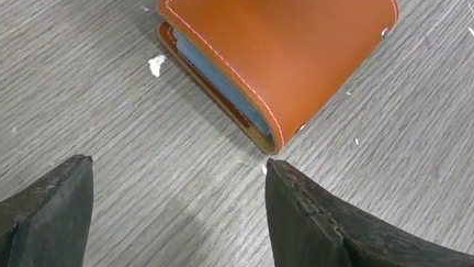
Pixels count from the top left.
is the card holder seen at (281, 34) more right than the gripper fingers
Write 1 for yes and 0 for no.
1
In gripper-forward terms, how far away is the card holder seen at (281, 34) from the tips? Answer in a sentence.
The fingertips would come level with the card holder seen at (281, 34) after a forward move of 7.0 cm.
